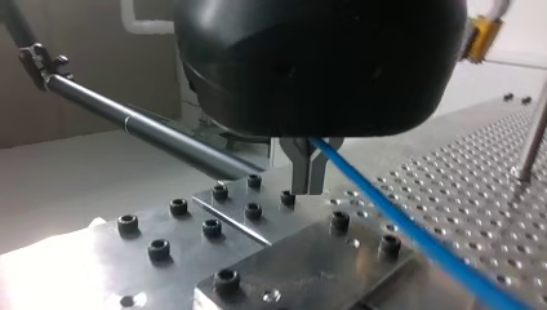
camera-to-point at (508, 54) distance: 117.1 centimetres.
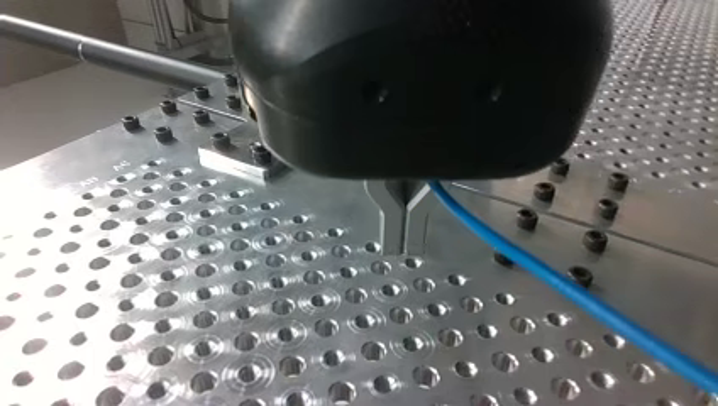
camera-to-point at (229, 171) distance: 28.0 centimetres.
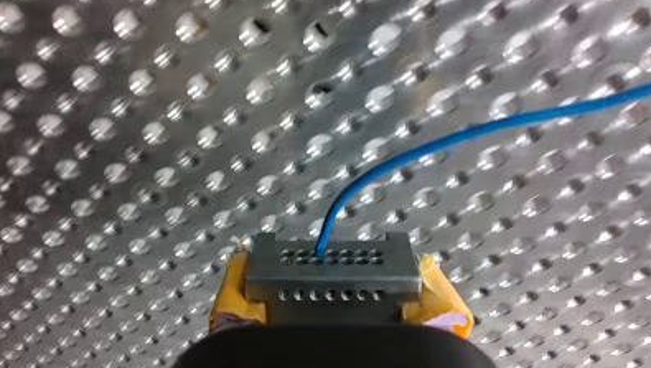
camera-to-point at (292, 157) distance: 18.3 centimetres.
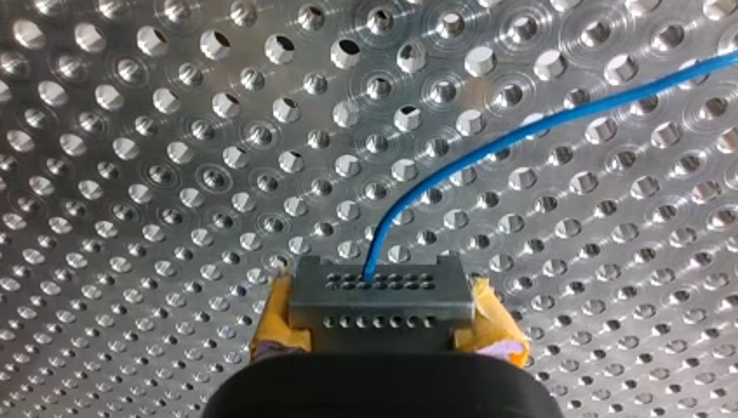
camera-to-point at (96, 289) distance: 24.5 centimetres.
